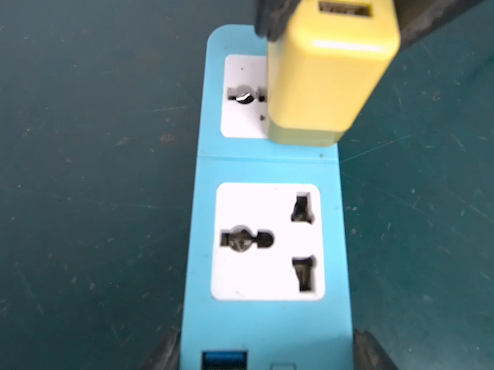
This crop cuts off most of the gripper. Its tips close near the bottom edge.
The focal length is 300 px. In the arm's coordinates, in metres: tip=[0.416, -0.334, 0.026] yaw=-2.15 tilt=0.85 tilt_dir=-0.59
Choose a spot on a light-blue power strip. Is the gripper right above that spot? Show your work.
Light-blue power strip: at (267, 325)
Spot straight below the gripper: (269, 349)
Gap right in the image ~ -0.001 m
Gap up in the image ~ 0.007 m
Image right, in the arm's axes = (cos(yaw), sin(yaw)) = (cos(-2.15), sin(-2.15)) = (-0.547, -0.837)
Image up, in the arm's axes = (-sin(yaw), cos(yaw)) = (0.837, -0.547)
Move = gap right * image right + gap up * image up = -0.001 * (-0.547, -0.837) + 0.007 * (0.837, -0.547) = (0.006, -0.003) m
Target = tip + move = (0.416, -0.334) + (0.006, -0.003) = (0.422, -0.337) m
Distance to move = sqrt(0.006**2 + (-0.003)**2) = 0.007 m
Lined up (within 0.02 m)? 0.007 < 0.02, so yes
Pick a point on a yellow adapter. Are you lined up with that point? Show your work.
Yellow adapter: at (327, 78)
Spot straight below the gripper: (269, 349)
Gap right in the image ~ 0.014 m
Gap up in the image ~ 0.059 m
Image right, in the arm's axes = (cos(yaw), sin(yaw)) = (cos(-2.15), sin(-2.15)) = (-0.547, -0.837)
Image up, in the arm's axes = (-sin(yaw), cos(yaw)) = (0.837, -0.547)
Move = gap right * image right + gap up * image up = 0.014 * (-0.547, -0.837) + 0.059 * (0.837, -0.547) = (0.042, -0.044) m
Target = tip + move = (0.416, -0.334) + (0.042, -0.044) = (0.458, -0.378) m
Distance to move = sqrt(0.042**2 + (-0.044)**2) = 0.061 m
Lined up (within 0.02 m)? 0.061 >= 0.02, so no
